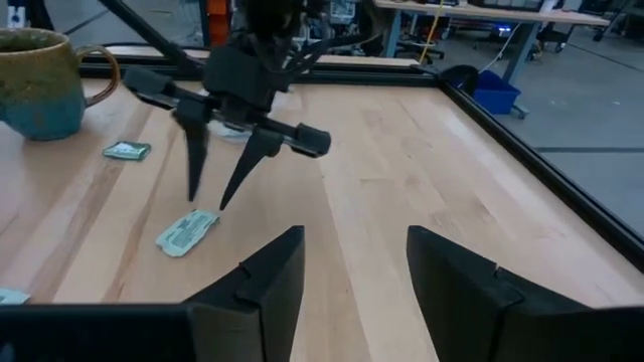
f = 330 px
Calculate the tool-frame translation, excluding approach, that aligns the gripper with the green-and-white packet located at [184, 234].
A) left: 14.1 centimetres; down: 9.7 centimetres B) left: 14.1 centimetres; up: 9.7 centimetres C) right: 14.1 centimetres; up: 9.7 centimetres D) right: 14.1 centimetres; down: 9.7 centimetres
A
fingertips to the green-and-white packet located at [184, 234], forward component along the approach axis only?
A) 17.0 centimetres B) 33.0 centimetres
A
